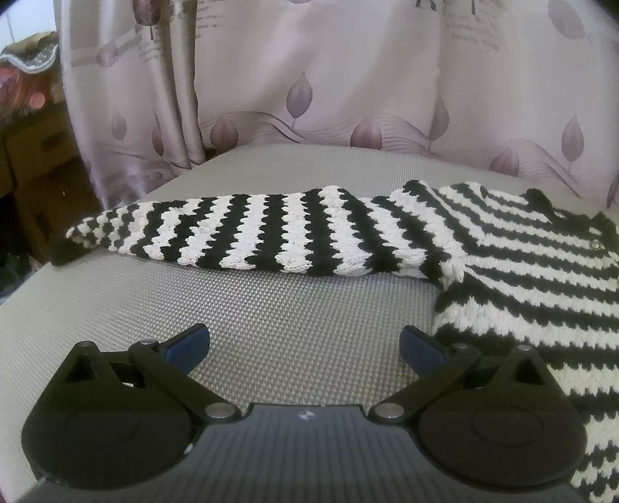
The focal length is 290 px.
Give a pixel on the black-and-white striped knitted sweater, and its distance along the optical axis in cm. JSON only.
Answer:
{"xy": [503, 264], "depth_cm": 18.7}

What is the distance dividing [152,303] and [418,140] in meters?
0.45

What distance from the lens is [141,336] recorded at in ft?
0.54

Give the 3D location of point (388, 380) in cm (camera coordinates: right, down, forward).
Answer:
(4.3, 6.4, 13.7)

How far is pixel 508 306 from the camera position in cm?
14.9

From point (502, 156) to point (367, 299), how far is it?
396mm

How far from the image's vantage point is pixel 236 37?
14.77 inches

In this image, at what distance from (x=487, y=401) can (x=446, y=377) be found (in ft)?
0.06

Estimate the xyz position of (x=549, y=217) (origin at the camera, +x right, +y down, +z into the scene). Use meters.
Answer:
(0.291, -0.049, 0.249)

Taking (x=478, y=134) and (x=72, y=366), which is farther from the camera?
(x=478, y=134)

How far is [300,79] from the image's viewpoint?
0.44 meters

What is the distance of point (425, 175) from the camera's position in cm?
36.9

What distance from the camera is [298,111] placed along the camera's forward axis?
0.48 m

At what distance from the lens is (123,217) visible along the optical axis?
9.98 inches

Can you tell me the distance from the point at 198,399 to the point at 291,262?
14.5 centimetres

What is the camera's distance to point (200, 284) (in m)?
0.21
